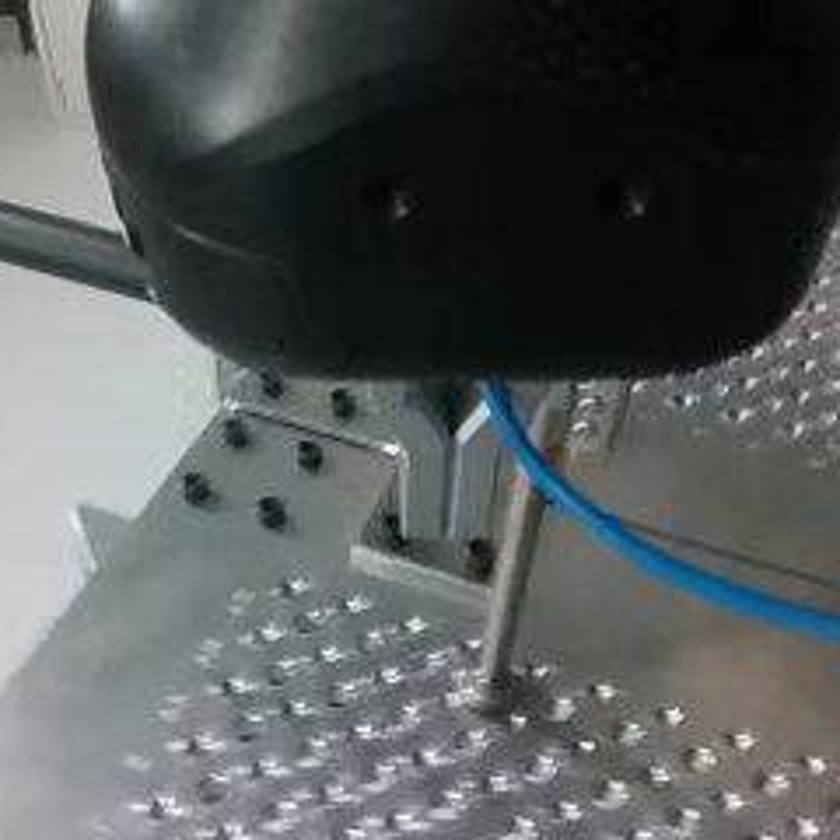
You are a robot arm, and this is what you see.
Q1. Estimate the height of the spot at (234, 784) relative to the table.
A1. 0.0 centimeters

